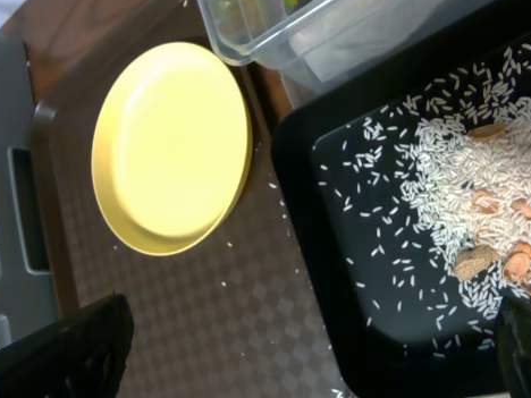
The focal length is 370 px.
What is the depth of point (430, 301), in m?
0.23
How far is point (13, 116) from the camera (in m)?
0.43
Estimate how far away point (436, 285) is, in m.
0.23
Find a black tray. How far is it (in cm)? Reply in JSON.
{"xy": [392, 367], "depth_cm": 23.8}
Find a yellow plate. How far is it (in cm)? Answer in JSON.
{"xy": [171, 142], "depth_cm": 33.2}
